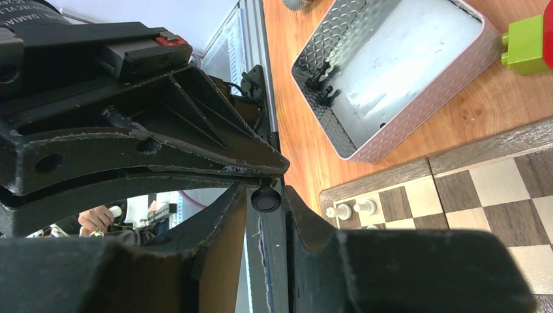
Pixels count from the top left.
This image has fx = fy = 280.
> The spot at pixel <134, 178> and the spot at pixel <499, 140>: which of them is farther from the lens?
the spot at pixel <499, 140>
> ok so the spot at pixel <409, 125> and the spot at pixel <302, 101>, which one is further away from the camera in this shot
the spot at pixel <302, 101>
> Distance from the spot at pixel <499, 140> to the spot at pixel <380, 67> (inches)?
approximately 6.2in
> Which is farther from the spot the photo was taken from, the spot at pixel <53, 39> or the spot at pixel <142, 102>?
the spot at pixel <142, 102>
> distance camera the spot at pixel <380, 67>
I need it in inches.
approximately 13.0in
